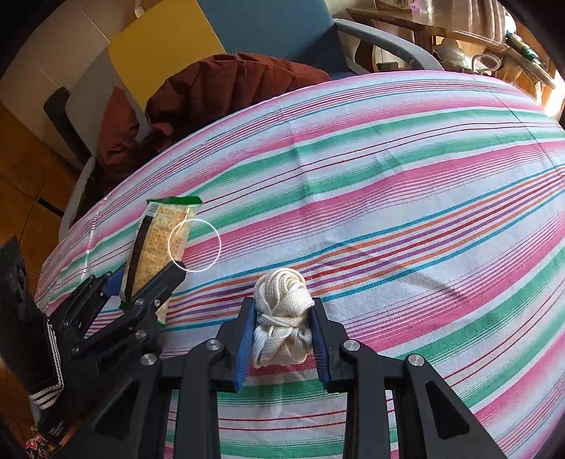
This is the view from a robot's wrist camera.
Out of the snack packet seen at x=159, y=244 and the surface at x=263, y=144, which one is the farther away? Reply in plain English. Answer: the surface at x=263, y=144
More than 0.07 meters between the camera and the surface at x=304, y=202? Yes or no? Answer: Yes.
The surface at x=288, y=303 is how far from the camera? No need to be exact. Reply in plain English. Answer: That's 0.10 meters.
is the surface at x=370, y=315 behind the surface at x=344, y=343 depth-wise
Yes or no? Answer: Yes.
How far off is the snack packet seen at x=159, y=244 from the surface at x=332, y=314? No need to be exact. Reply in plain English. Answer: approx 0.13 meters
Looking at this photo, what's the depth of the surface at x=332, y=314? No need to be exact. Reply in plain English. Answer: Depth: 0.12 meters.
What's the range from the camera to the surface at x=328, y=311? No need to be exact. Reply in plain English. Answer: 0.13 meters, roughly.
